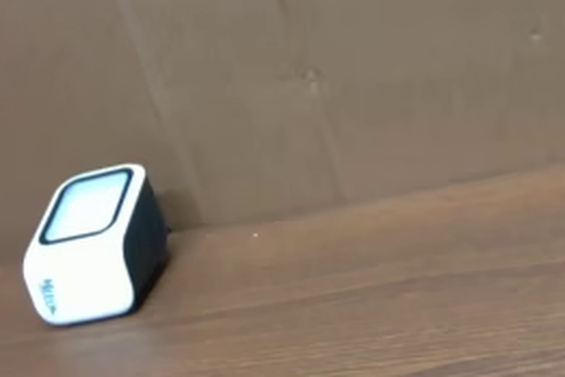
(1) Please work out how wide the white barcode scanner at (98, 250) is. (in inches) Roughly is fine.
Solution: about 5 inches
